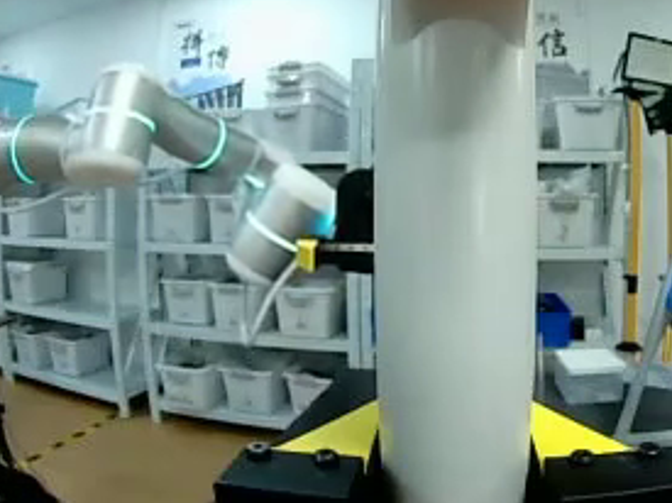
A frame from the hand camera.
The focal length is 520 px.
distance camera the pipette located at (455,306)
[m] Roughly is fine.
The depth is 0.08 metres.
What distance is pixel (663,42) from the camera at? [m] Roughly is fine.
The camera is 1.61 metres from pixel (663,42).
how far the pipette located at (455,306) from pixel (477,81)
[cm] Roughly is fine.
They're about 3 centimetres apart.
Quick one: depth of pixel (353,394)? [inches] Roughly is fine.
Pixel (353,394) sits about 37 inches away.
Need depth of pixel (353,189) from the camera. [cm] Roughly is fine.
56 centimetres.
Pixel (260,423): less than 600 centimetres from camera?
yes
